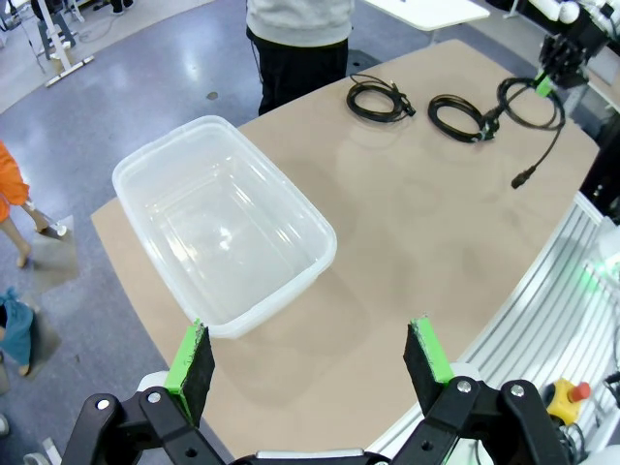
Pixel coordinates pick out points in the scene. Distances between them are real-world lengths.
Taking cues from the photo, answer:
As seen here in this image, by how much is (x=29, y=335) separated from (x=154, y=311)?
1.316 m

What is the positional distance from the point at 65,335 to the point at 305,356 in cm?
138.6

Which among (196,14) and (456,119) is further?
(196,14)

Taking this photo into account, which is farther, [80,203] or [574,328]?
[80,203]

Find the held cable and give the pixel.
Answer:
(532,102)

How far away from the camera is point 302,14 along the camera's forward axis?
30.42 inches

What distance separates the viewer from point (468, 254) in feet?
1.880

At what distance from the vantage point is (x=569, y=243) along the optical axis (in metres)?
0.771

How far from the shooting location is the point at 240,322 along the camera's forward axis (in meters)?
0.382

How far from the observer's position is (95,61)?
2.382 m

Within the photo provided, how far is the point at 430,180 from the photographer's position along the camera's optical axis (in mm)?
650

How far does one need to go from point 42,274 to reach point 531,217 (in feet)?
6.535

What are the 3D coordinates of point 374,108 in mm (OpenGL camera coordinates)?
(149, 297, -749)

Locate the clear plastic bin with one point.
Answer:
(224, 223)

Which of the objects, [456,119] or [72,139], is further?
[72,139]

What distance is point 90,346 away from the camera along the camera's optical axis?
1275 mm

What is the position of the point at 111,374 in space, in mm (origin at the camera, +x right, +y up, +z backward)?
(-813, -556, -1226)

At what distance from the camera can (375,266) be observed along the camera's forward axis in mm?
554

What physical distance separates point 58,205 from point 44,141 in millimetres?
702
